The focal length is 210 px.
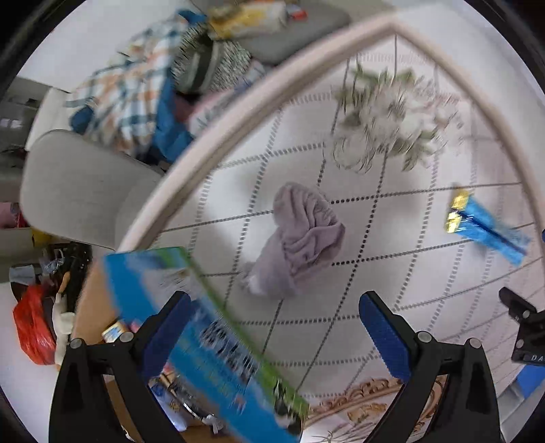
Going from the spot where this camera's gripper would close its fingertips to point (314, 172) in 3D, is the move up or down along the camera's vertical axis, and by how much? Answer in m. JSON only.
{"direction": "up", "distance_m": 0.088}

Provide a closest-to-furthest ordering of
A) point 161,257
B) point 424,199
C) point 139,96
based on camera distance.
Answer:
point 424,199
point 161,257
point 139,96

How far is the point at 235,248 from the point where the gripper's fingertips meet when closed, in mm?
83

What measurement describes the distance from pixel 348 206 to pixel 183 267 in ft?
0.57

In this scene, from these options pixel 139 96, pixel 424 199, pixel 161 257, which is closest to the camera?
pixel 424 199

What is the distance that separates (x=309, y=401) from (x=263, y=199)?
24.3cm

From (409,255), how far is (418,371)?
0.464 ft

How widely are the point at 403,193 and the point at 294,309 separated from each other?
150mm

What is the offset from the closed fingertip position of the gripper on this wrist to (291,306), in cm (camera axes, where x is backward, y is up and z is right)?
(-6.1, -3.7, 1.7)

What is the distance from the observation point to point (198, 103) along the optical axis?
2.020ft

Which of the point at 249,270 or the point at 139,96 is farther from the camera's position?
the point at 139,96

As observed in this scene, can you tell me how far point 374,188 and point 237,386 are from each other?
213mm

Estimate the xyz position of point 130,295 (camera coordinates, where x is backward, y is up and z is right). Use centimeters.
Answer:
(-12.9, -4.9, -11.1)

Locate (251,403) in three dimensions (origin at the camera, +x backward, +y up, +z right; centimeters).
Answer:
(-13.8, -15.2, -1.9)

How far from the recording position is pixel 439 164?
14.8 centimetres

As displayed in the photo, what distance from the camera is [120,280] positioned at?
129 millimetres

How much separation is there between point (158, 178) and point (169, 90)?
0.933 feet

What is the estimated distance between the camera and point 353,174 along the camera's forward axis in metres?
0.17

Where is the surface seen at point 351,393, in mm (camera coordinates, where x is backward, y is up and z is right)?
(-178, -188, 90)

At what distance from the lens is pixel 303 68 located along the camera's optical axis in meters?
0.18

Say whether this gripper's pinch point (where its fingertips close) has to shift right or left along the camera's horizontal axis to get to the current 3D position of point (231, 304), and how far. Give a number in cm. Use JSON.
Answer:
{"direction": "left", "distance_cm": 4.4}

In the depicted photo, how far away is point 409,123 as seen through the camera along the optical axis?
0.15m

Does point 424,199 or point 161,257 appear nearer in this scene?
point 424,199

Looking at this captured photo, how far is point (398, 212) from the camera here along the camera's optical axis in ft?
0.54

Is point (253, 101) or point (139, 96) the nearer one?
point (253, 101)

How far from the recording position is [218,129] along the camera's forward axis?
0.661ft

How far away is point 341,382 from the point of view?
18.1 centimetres
